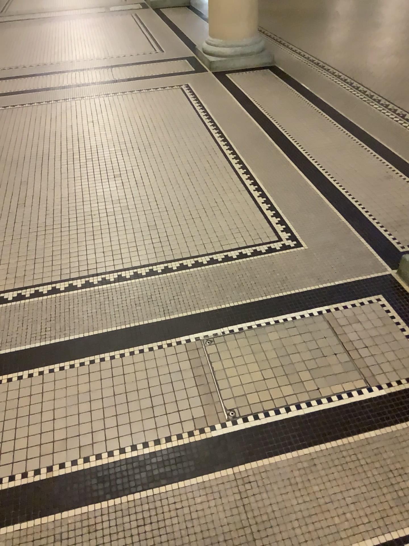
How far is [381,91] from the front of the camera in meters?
4.22

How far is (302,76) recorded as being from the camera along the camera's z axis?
4770 mm

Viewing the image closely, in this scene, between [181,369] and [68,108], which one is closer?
[181,369]

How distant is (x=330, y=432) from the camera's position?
1540 millimetres

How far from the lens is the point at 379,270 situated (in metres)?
2.18

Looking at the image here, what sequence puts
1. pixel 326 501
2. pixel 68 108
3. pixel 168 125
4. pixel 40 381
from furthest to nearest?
pixel 68 108 > pixel 168 125 > pixel 40 381 > pixel 326 501

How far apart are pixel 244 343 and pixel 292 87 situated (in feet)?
11.2

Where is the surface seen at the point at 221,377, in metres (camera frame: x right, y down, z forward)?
(0.07, 0.43, 1.75)

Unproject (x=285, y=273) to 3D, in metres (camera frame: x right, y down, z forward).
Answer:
(0.40, 0.03, 2.22)

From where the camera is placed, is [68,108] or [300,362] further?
[68,108]

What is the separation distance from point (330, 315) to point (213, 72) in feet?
12.6

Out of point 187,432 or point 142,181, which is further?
point 142,181

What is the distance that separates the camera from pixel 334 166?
3074 mm

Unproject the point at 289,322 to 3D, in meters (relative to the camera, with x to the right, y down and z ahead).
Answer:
(0.37, 0.24, 1.96)

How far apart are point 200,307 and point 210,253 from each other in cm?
41

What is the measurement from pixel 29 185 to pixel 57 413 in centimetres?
192

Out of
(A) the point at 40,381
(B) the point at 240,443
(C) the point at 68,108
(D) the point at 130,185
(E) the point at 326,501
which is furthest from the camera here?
(C) the point at 68,108

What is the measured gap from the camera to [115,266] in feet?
7.64

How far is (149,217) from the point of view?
2.68 m

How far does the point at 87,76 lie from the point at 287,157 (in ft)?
9.25

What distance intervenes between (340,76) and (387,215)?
2721 millimetres

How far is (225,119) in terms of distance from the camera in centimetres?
385

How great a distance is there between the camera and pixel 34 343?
1926 millimetres
